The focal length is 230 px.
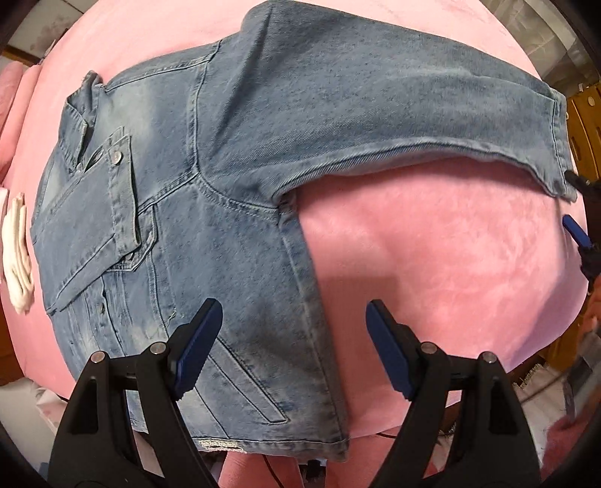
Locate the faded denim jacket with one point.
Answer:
(233, 210)

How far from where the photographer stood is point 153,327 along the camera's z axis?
0.213 metres

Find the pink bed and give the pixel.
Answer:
(432,263)

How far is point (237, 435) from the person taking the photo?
194 millimetres

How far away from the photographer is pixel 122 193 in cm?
21.7

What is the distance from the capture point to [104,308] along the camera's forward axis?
0.766 feet

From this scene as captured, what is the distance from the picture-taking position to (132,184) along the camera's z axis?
216 millimetres
